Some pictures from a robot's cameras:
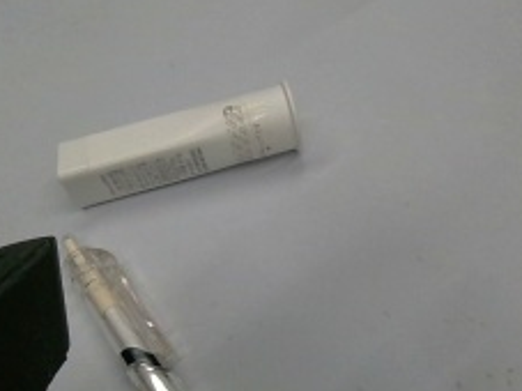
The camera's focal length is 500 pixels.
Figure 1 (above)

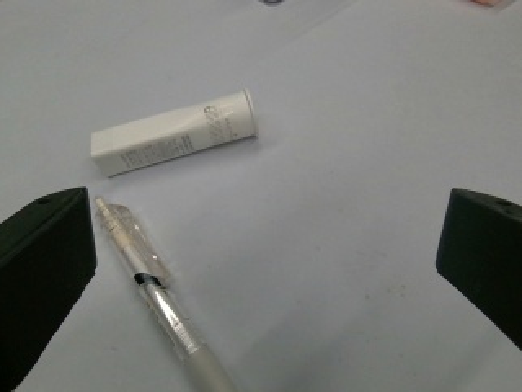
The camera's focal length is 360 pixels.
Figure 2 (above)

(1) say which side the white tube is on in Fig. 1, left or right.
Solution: left
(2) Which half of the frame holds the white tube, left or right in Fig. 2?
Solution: left
